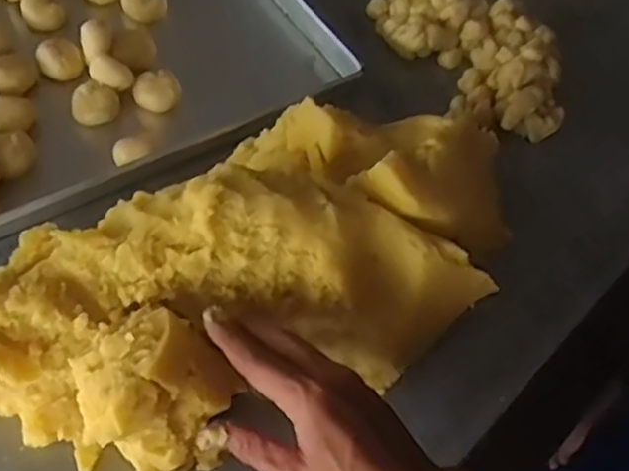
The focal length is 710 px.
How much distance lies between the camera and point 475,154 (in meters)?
0.520

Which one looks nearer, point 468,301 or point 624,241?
point 468,301

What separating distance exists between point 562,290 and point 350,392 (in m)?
0.224

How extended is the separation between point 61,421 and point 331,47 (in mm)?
396

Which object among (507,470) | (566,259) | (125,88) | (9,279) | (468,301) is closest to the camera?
(9,279)

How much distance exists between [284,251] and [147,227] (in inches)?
3.43

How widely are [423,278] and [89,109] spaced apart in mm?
312

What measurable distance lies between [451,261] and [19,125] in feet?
1.176

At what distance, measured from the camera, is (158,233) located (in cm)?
44.2

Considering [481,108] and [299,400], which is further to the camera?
[481,108]

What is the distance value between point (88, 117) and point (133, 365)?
266 mm

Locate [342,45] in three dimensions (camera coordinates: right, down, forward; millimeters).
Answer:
(25, -171, 638)

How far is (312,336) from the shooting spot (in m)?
0.477

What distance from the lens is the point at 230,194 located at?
17.39 inches

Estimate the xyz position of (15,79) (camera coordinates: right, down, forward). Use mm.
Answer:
(-253, -132, 588)

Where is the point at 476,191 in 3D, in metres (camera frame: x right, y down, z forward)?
(0.117, -0.032, 0.520)

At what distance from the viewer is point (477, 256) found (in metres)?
0.520

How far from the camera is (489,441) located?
122.1 cm

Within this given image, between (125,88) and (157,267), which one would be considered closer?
(157,267)

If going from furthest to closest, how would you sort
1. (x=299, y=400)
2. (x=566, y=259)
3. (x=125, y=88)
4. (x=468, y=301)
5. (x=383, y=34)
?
(x=383, y=34) > (x=125, y=88) > (x=566, y=259) > (x=468, y=301) > (x=299, y=400)

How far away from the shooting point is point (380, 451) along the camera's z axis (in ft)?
1.223

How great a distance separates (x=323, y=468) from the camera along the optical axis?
36.9cm

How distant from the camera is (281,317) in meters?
0.468
